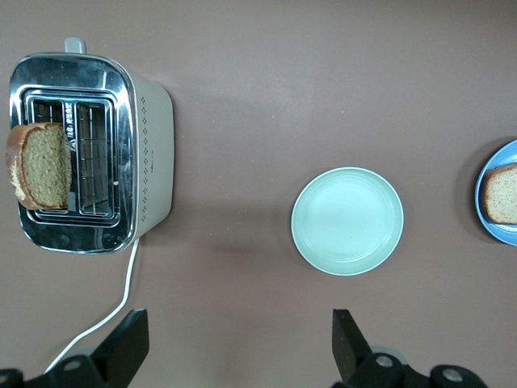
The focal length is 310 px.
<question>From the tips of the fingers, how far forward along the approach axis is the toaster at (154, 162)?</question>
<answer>Roughly 0.296 m.</answer>
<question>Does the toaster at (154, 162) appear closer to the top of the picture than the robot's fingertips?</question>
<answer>Yes.</answer>
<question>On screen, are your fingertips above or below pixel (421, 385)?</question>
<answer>The fingertips appear above pixel (421, 385) in the 2D image.</answer>
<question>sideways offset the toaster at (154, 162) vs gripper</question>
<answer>That's 0.144 m to the left.</answer>
